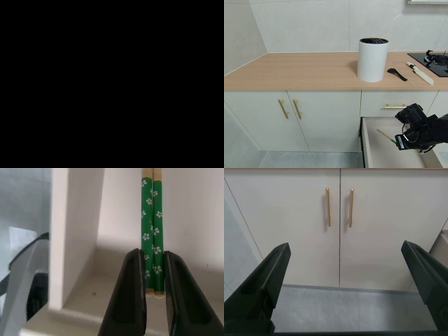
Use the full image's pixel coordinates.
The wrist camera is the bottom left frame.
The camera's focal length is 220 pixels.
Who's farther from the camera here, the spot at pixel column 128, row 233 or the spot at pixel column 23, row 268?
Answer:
spot at pixel column 23, row 268
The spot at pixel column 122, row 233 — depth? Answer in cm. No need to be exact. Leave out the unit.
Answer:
38
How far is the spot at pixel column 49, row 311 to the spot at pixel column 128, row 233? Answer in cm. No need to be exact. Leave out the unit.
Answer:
18
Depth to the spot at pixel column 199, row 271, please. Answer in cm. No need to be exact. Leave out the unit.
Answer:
37
